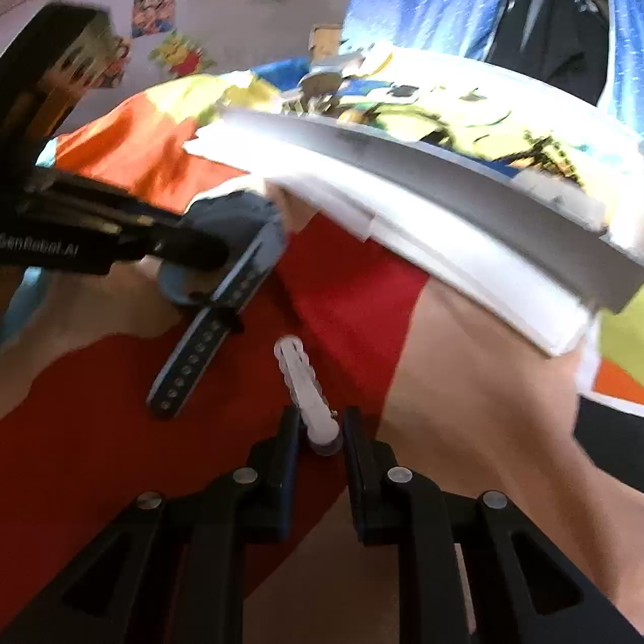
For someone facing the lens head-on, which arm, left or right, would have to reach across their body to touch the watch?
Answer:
left
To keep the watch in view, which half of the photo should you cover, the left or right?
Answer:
right
